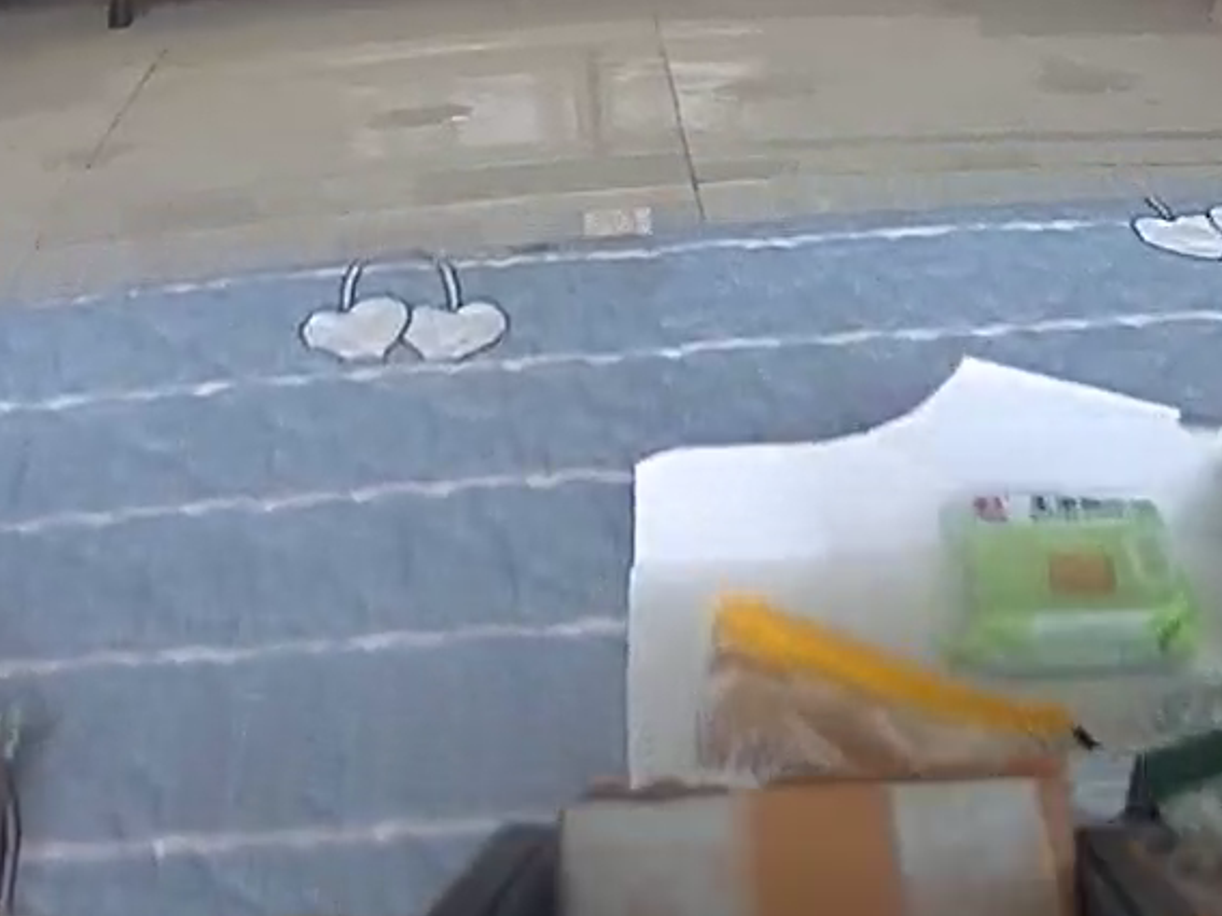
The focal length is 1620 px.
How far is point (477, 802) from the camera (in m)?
0.33
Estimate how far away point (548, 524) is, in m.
0.42
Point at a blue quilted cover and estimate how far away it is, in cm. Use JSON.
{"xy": [274, 559], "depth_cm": 40.3}
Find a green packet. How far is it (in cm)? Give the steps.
Position in the image: (1052, 578)
Edge pixels: (953, 586), (1181, 577)
Span in the image = sqrt((1181 - 953)^2 + (586 - 577)^2) = 228 px
Actual span ≈ 5.3 cm
Depth = focal length * actual span / span in the image = 1620 * 5.3 / 228 = 37.7 cm
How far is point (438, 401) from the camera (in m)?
0.47
